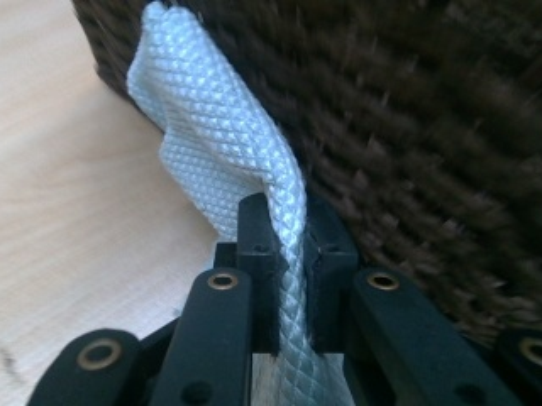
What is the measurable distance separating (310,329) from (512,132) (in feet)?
0.180

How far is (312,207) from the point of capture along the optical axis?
0.318 ft

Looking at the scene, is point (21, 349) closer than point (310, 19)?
No

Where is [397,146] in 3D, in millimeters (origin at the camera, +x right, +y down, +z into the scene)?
(29, -13, 86)

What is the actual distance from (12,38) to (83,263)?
157mm

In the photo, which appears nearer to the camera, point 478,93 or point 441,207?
point 478,93

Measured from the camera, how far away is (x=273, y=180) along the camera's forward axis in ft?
0.304

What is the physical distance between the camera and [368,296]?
69mm

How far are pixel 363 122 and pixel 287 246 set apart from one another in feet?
0.113

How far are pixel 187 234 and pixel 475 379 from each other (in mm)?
124

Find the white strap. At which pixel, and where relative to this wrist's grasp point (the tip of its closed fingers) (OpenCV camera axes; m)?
(224, 161), offset (-0.014, -0.019, -0.015)

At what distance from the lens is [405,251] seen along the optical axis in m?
0.108

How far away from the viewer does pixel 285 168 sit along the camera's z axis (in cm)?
9.2

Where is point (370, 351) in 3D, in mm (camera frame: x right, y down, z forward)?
(19, 28, 72)

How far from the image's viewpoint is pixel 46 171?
0.165 metres

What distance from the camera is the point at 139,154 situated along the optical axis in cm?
17.4

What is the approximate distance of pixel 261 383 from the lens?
87 mm

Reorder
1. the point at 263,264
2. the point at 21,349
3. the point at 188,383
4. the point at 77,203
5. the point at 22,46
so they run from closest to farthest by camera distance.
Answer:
1. the point at 188,383
2. the point at 263,264
3. the point at 21,349
4. the point at 77,203
5. the point at 22,46
